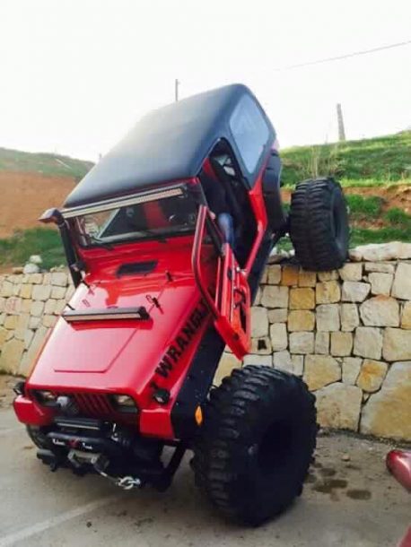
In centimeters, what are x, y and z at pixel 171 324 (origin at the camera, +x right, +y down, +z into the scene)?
(-24, 37, 397)

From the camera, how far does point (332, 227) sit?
18.9 ft

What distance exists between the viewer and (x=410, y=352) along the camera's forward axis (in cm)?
534

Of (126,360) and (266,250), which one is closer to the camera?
(126,360)

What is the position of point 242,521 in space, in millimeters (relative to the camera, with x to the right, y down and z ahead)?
(249, 1657, 3658)

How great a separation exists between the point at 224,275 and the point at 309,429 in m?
1.34

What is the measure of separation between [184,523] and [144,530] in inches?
10.9

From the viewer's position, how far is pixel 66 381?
154 inches

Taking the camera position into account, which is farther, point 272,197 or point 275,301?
point 275,301

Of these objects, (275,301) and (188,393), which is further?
(275,301)

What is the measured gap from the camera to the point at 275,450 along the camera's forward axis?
4027mm

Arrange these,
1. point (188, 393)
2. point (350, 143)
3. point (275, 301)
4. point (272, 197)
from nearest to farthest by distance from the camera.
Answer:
point (188, 393) < point (272, 197) < point (275, 301) < point (350, 143)

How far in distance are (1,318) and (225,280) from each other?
7399 mm

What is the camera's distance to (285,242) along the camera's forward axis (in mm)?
8039

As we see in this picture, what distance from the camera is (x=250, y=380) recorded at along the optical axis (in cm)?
388

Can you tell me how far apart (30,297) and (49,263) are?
174 centimetres

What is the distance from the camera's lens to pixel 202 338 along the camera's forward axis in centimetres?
405

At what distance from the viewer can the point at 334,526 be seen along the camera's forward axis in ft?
12.0

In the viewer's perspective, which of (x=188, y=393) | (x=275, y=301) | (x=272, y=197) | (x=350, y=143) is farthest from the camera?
(x=350, y=143)

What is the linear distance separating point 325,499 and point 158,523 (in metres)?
1.27

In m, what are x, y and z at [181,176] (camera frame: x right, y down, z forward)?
(-0.18, -0.75, 4.23)

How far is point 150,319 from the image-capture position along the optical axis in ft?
13.3

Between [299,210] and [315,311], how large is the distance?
1.16 meters
